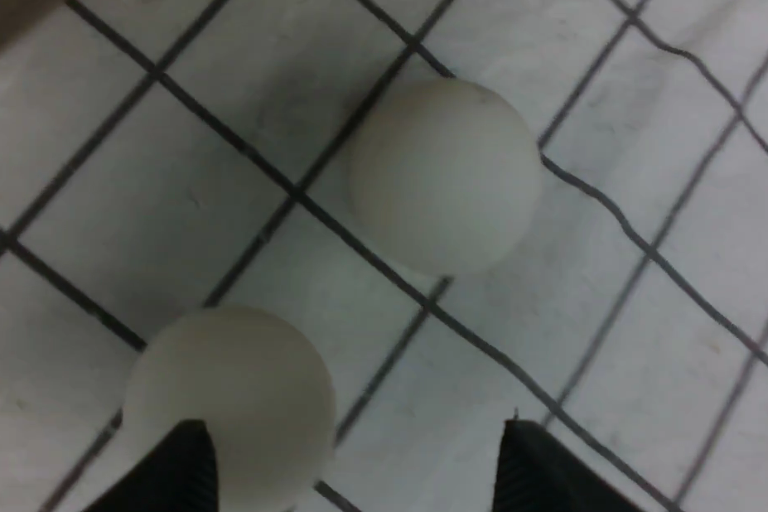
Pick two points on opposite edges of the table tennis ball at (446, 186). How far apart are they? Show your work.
Physical size ≈ 4.4 cm
Opposite edges: (446, 79), (446, 273)
Size in the image = 273 - 79 = 194 px
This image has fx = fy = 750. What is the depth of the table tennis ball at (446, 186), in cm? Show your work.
Distance from the camera = focal length × physical size / size in the image = 750 × 4.4 / 194 = 17.0 cm
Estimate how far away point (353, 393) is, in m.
0.179
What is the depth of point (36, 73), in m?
0.168
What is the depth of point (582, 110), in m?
0.207
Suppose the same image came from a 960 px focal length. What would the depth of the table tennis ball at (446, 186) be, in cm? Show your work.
Distance from the camera = focal length × physical size / size in the image = 960 × 4.4 / 194 = 21.8 cm
